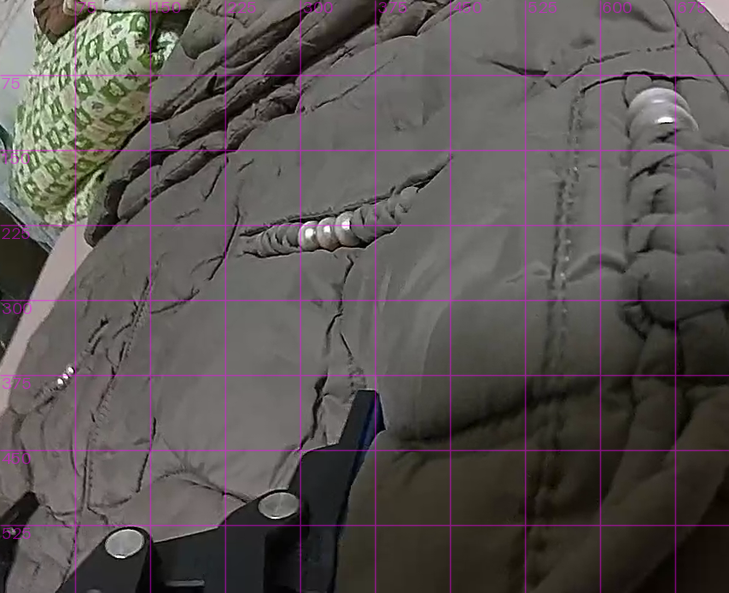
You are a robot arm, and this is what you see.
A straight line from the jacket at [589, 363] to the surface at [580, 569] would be 26 mm long.
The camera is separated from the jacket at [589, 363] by 62 mm.
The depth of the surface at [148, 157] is 398 mm.
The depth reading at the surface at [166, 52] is 662 mm.
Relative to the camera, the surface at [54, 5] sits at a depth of 765 mm.
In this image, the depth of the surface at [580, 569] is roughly 49 mm.
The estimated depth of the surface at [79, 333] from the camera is 329 mm.
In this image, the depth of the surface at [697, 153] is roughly 77 mm.
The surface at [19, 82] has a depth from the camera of 1081 mm.
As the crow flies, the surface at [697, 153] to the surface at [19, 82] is 1500 mm.
